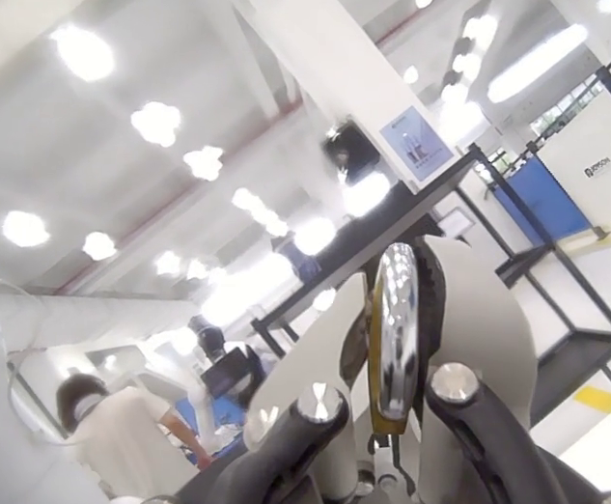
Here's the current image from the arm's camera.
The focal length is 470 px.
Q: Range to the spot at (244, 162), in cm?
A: That's 678.8 centimetres.
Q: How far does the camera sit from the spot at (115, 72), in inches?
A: Depth: 196.5 inches.
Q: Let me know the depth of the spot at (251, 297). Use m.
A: Roughly 7.065 metres from the viewpoint.
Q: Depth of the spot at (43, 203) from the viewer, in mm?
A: I'd estimate 5841 millimetres.
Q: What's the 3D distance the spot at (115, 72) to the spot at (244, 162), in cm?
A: Estimated: 211.3 centimetres.
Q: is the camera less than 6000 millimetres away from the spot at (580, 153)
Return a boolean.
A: True
